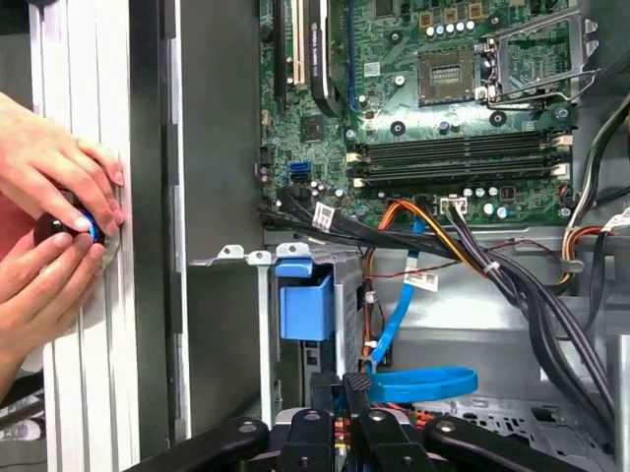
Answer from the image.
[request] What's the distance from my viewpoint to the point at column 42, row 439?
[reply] 146.7 centimetres.
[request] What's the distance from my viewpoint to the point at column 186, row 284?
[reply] 20.1 centimetres.
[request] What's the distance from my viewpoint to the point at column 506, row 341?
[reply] 31.1 centimetres.
